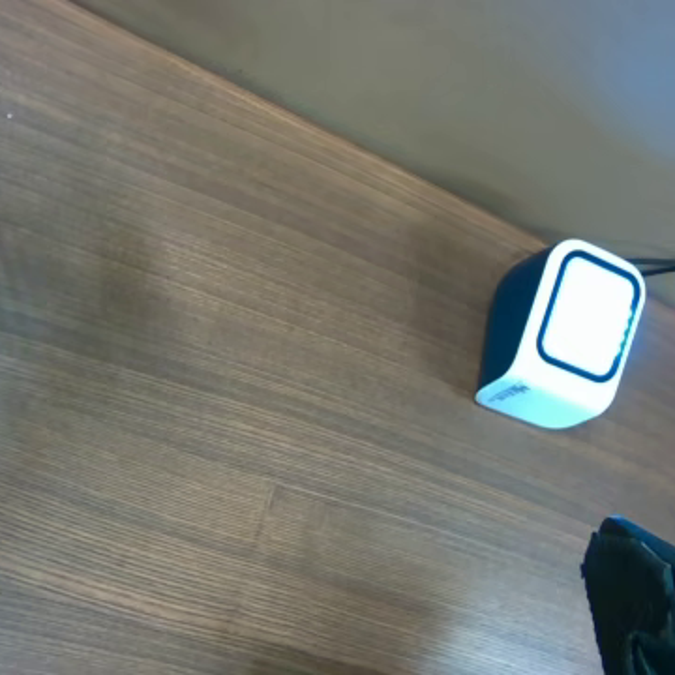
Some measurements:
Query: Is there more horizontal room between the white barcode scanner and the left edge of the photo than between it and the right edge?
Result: Yes.
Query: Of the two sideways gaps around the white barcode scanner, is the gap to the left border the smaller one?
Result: No.
